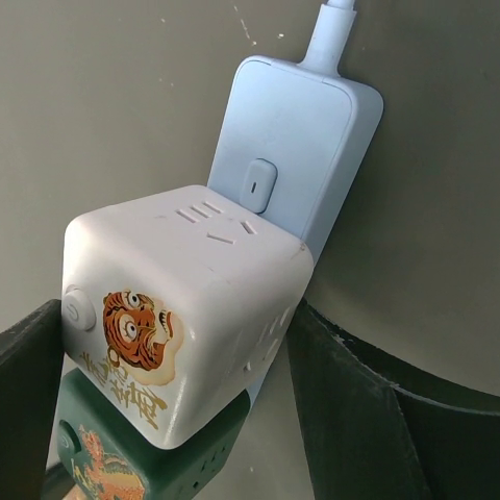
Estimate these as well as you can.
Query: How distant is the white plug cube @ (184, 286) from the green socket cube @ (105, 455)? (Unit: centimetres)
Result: Around 8.2 centimeters.
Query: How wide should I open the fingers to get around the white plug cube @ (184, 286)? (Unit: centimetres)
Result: Around 7.3 centimeters.
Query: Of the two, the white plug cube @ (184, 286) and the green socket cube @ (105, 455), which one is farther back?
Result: The green socket cube.
